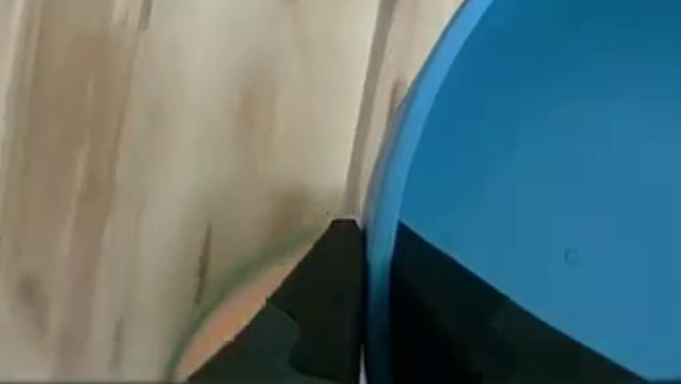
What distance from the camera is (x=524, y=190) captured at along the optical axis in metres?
0.141

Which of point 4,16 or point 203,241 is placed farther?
point 203,241

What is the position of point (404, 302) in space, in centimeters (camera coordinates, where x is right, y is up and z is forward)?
(0.8, -1.4, 8.3)

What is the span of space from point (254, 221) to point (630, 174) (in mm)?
214

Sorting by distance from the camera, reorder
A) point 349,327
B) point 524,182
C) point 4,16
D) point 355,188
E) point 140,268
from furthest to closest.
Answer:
1. point 355,188
2. point 140,268
3. point 4,16
4. point 524,182
5. point 349,327

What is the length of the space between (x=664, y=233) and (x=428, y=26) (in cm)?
22.4

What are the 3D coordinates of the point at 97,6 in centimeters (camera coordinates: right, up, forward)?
(-11.5, 8.7, 28.8)

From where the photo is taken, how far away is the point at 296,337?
0.067 meters

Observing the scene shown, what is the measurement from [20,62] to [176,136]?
79mm

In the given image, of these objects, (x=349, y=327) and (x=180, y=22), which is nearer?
(x=349, y=327)

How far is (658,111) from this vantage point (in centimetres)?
14.7

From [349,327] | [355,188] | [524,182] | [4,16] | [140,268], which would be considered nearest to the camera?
[349,327]

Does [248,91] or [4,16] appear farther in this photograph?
[248,91]

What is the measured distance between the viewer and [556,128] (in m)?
0.141

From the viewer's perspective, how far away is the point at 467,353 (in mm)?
65

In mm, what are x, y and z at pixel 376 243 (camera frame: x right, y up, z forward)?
(5, -7, 93)

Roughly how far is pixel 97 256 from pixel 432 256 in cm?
25.3

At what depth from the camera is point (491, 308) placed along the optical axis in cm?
7.5

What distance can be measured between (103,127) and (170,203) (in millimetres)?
50

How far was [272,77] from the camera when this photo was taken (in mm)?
323

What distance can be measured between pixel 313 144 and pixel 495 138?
20.7 cm

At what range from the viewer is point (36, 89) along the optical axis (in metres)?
0.284

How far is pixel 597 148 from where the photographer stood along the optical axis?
14.5cm
